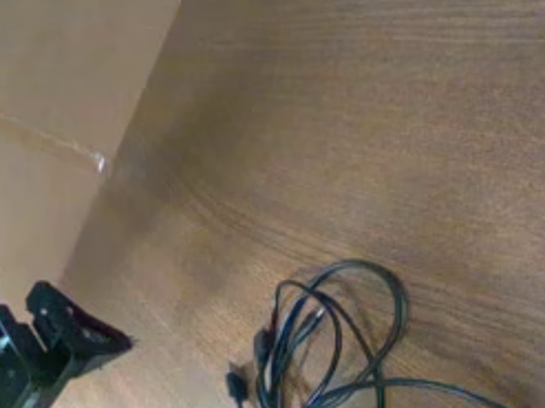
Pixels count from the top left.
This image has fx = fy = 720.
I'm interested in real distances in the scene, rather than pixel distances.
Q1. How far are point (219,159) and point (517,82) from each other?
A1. Measured point to point, point (219,159) and point (517,82) are 0.321 m apart.

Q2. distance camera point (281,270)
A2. The scene depth at point (281,270) is 0.526 m.

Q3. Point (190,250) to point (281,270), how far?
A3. Point (190,250) and point (281,270) sit about 0.156 m from each other.

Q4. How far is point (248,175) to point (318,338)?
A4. Straight-line distance, point (248,175) to point (318,338): 0.195 m.

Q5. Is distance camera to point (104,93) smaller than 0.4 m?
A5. No.

